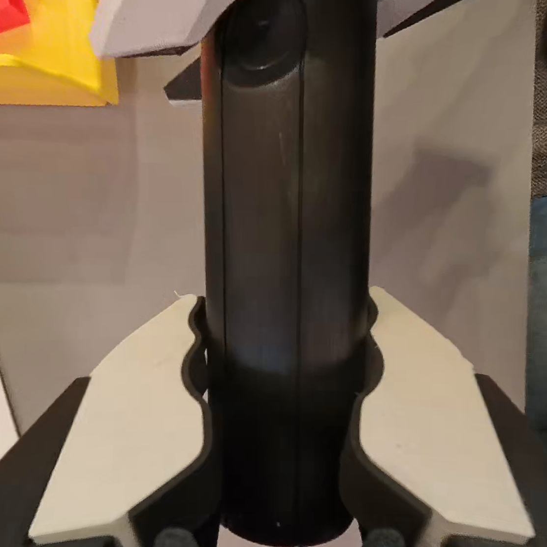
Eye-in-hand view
which is nearer, the grey table at pixel (15, 212) or the round button at pixel (265, 32)
Reply in plain English.
Answer: The round button is in front.
Does the spot at pixel (331, 290) lie farther from the camera than the spot at pixel (11, 83)? Write 1 for yes and 0 for no.
Answer: 0
At what distance from the camera does the spot at pixel (43, 132) appear, in centimeters? Reply in plain English.
Answer: Looks like 30.1 cm.
How distant is the round button at pixel (265, 32) from the grey table at pixel (15, 212), in centimeters? Reply in plain English.
Answer: About 28.4 cm apart.
What is the true 3D distance from the spot at pixel (331, 290) to the spot at pixel (320, 441), in centimeters? Reply in plain English.
Answer: Straight line: 3.7 cm.
camera to the spot at pixel (84, 217) distance pls
I need it in centimeters. Reply in plain English.
Answer: Roughly 30.4 cm from the viewpoint.
Tell me the distance from the camera to the spot at pixel (320, 441). I need it in centimeters. Reply in plain English.
Answer: 9.1 cm.
Camera-to-spot at pixel (278, 538) range, in centimeters? Reply in plain English.
Answer: Looks like 9.2 cm.
